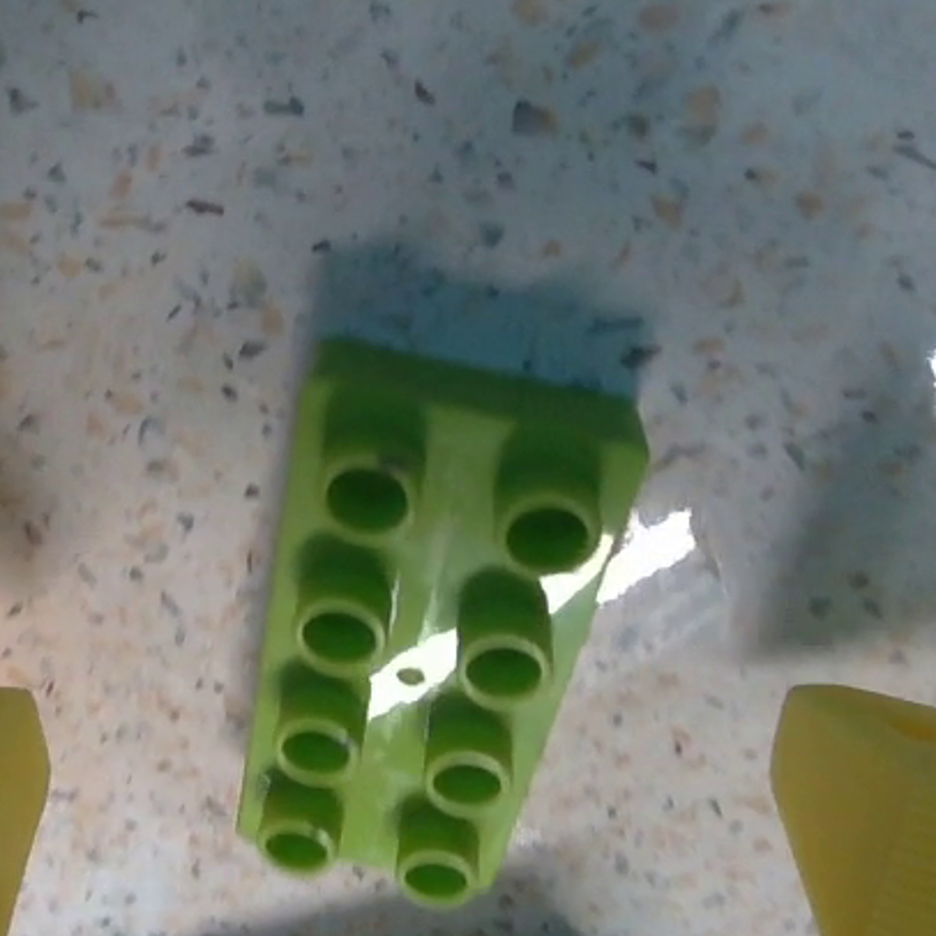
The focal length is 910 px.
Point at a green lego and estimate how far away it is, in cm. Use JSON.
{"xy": [459, 496], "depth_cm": 8.3}
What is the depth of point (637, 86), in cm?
7.5
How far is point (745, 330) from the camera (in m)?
0.083
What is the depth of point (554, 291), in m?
0.084
